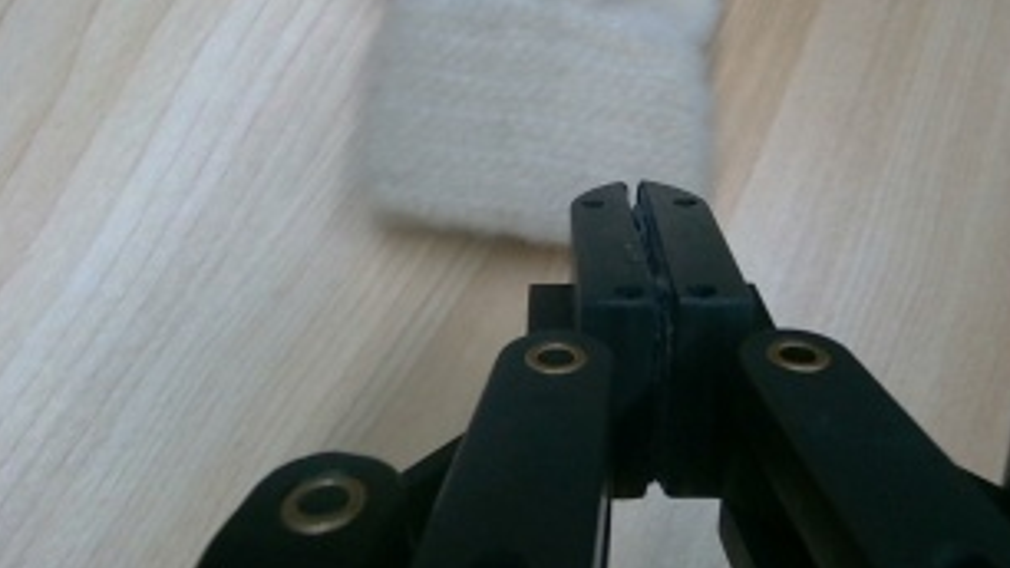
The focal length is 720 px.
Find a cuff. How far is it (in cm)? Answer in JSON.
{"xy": [539, 110], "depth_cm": 16.7}
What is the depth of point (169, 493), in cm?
12.8
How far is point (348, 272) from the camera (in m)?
0.146
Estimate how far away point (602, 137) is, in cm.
16.8
